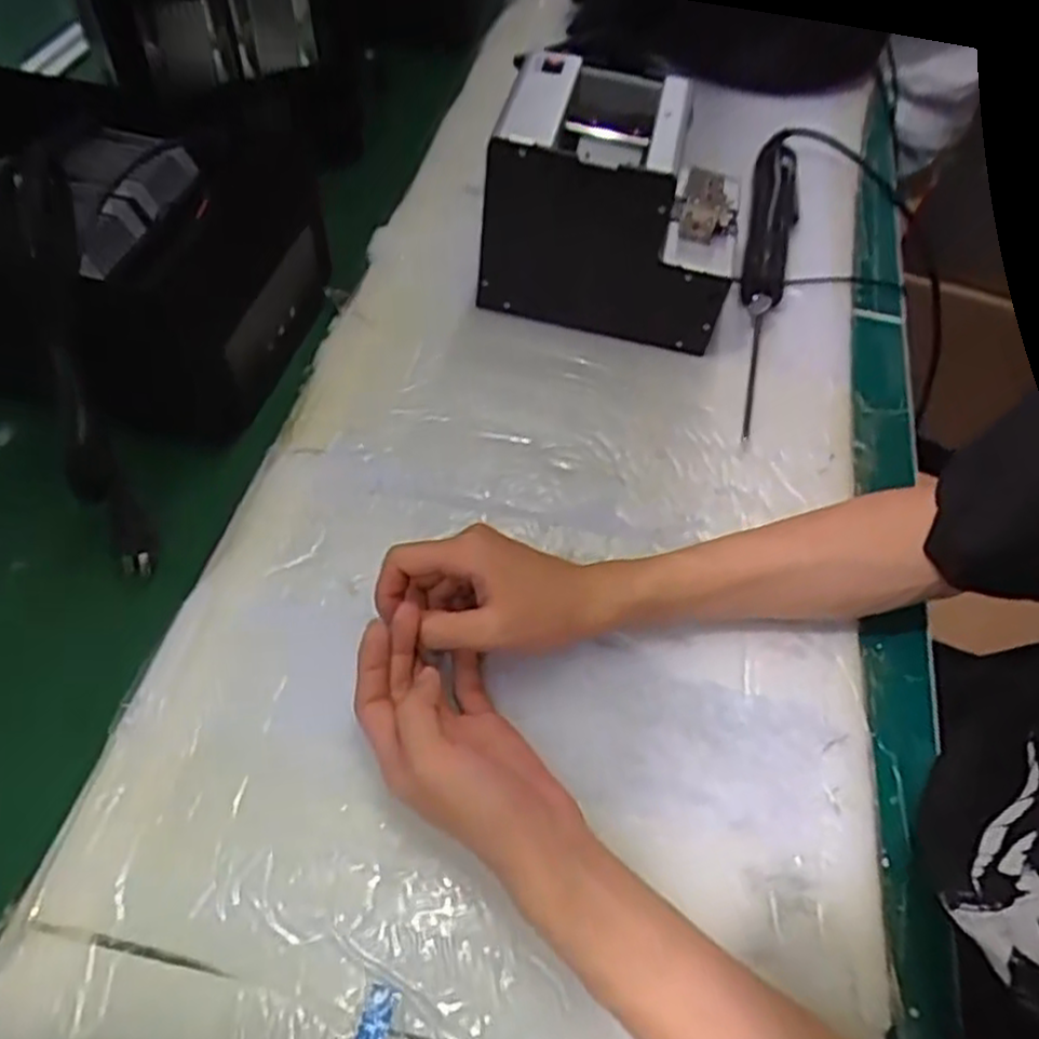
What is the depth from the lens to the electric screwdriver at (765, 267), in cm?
66.4
